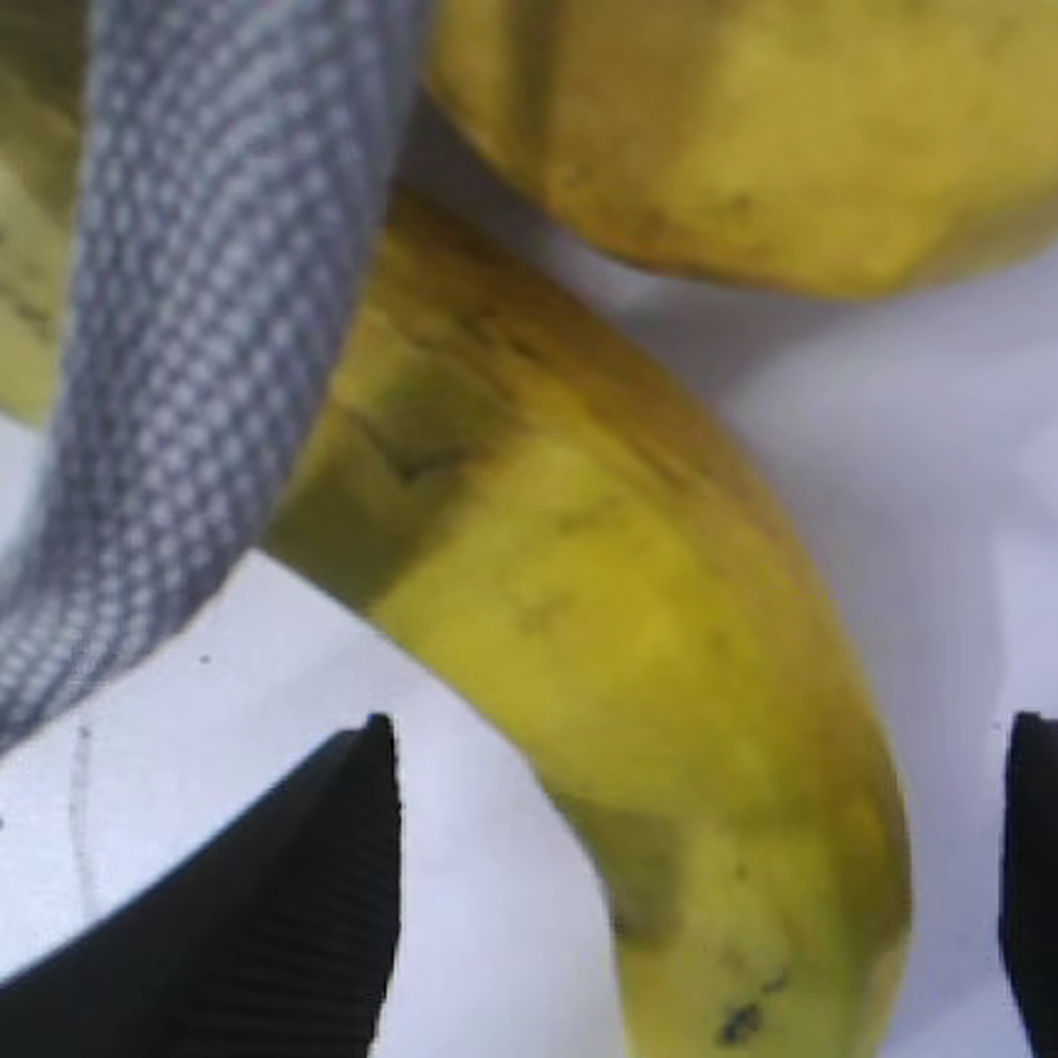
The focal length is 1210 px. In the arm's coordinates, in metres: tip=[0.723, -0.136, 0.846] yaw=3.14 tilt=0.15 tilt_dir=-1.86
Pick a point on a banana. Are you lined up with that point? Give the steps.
Banana: pixel (583, 623)
Going straight down, the gripper lands at: (697, 804)
Error right in the picture ≈ -0.010 m
Error up in the picture ≈ 0.024 m
Picture right, in the arm's axes = (cos(yaw), sin(yaw)) = (cos(3.14), sin(3.14)) = (-1.000, 0.002)
Picture up, in the arm's axes = (-sin(yaw), cos(yaw)) = (-0.002, -1.000)
Move = error right × picture right + error up × picture up = -0.010 × (-1.000, 0.002) + 0.024 × (-0.002, -1.000) = (0.010, -0.024) m
Goal = tip + move = (0.723, -0.136) + (0.010, -0.024) = (0.733, -0.160) m
Distance to move = √(0.010² + (-0.024)²) = 0.026 m
Lined up (within 0.02 m)? 0.026 ≥ 0.02, so no
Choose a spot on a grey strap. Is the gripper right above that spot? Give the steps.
Grey strap: pixel (187, 372)
Going straight down, the gripper lands at: (697, 804)
Error right in the picture ≈ -0.033 m
Error up in the picture ≈ 0.048 m
Picture right, in the arm's axes = (cos(yaw), sin(yaw)) = (cos(3.14), sin(3.14)) = (-1.000, 0.002)
Picture up, in the arm's axes = (-sin(yaw), cos(yaw)) = (-0.002, -1.000)
Move = error right × picture right + error up × picture up = -0.033 × (-1.000, 0.002) + 0.048 × (-0.002, -1.000) = (0.033, -0.048) m
Goal = tip + move = (0.723, -0.136) + (0.033, -0.048) = (0.756, -0.184) m
Distance to move = √(0.033² + (-0.048)²) = 0.058 m
Lined up (within 0.02 m)? 0.058 ≥ 0.02, so no
